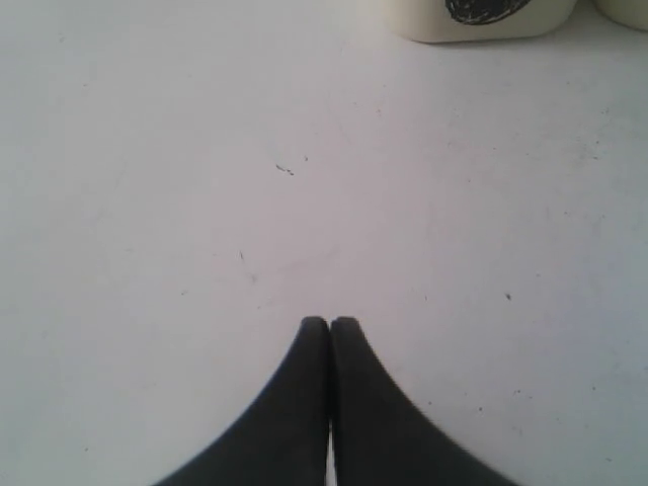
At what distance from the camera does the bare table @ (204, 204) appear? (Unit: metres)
The depth is 0.287 m.
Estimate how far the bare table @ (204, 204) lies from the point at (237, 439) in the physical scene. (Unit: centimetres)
Roughly 22.9 cm in a straight line.
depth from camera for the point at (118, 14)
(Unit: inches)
The depth is 17.4 in.
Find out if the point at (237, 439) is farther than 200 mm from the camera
No
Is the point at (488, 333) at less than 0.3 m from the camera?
Yes
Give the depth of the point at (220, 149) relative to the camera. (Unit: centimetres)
Roughly 31.9 cm.
